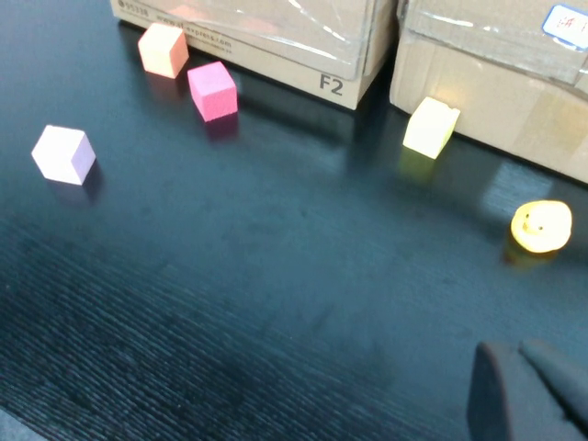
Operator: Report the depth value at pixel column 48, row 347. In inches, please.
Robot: Measured from the camera, pixel column 48, row 347 is 17.0 in away.
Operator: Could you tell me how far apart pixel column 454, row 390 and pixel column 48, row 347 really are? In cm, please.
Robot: As the crow flies, pixel column 454, row 390 to pixel column 48, row 347 is 31.1 cm.
